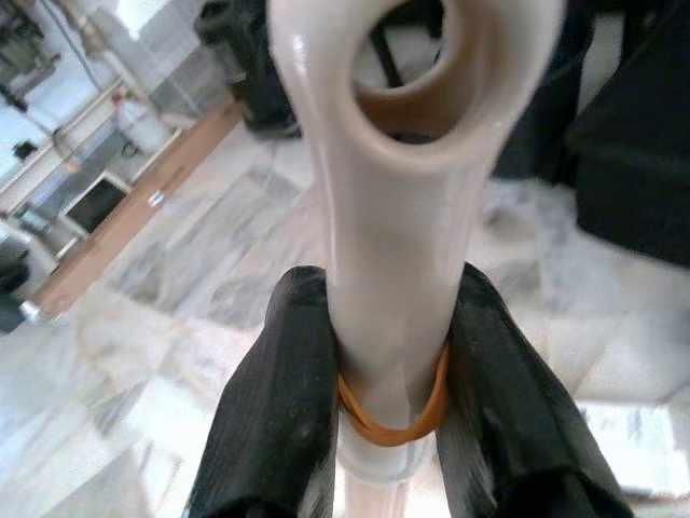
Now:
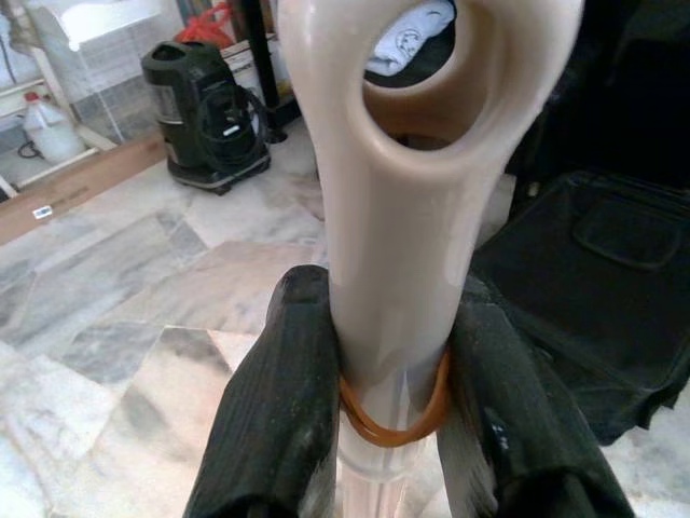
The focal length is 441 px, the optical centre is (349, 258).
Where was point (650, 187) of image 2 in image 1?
out of view
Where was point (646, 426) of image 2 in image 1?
out of view
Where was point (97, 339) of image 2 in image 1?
[230, 294]
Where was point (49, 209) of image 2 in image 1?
[160, 194]
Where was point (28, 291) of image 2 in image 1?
[165, 268]
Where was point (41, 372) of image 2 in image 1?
[195, 330]
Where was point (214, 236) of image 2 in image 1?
[305, 178]
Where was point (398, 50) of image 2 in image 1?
out of view
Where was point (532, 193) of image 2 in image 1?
[642, 22]
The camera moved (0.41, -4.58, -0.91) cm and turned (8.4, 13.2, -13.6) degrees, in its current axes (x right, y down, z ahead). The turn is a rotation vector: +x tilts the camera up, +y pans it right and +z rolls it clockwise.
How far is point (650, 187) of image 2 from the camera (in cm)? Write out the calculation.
In image 1: out of view, so can't triangulate
Estimated depth ≈ 91.7 cm
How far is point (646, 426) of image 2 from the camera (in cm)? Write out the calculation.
In image 1: out of view, so can't triangulate
Estimated depth ≈ 79.2 cm
